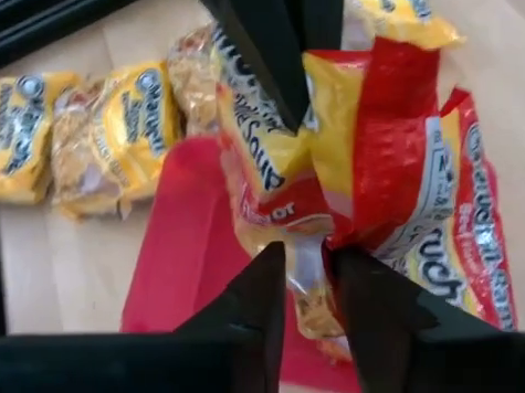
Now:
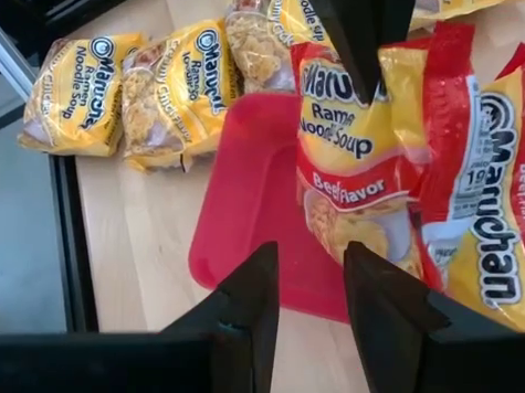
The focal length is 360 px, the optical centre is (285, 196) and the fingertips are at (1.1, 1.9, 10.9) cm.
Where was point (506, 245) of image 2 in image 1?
[455, 293]
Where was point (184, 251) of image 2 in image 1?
[119, 305]
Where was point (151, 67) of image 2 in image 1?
[87, 108]
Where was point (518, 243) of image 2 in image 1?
[466, 289]
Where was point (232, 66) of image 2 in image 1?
[175, 107]
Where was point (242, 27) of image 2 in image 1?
[185, 67]
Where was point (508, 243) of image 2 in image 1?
[457, 291]
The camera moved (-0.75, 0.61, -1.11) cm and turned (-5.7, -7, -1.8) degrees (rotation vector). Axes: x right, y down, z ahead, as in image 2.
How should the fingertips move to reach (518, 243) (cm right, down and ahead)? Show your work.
In image 1: (466, 289)
Lens distortion: small
Without the rotation = (466, 289) rotated by (5.7, 7, 1.8) degrees = (517, 263)
Shift in y = 263 − 243 = 20 px
Pixels from centre = 263 − 196 = 67 px
Depth = (focal length × move down − pixels from centre × move ahead) / shift = (360 × 0.61 − 67 × (-1.11)) / 20 = (219.6 − (-74.37)) / 20 = 293.97 / 20 = 14.7 cm
Right of the camera ≈ 9.7 cm
Down from the camera ≈ 1.9 cm
Offset = (right, down, depth) − fingertips = (9.7, 1.9, 14.7) − (1.1, 1.9, 10.9) = (8.6, 0.0, 3.8) cm
Would the fingertips close on that exact spot? no
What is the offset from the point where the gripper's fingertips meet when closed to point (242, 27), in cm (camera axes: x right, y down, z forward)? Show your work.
In image 1: (185, 67)
Lens distortion: small, but the shift is too small to rely on once the turn is undone
Depth ≈ 28.7 cm
Right of the camera = (x − centre x) × depth / focal length = (242 − 285) × 28.7 / 360 = -3.4 cm
Down from the camera = (y − centre y) × depth / focal length = (27 − 196) × 28.7 / 360 = -13.5 cm
Offset = (right, down, depth) − fingertips = (-3.4, -13.5, 28.7) − (1.1, 1.9, 10.9) = (-4.5, -15.4, 17.8) cm
Would the fingertips close on that exact spot? no
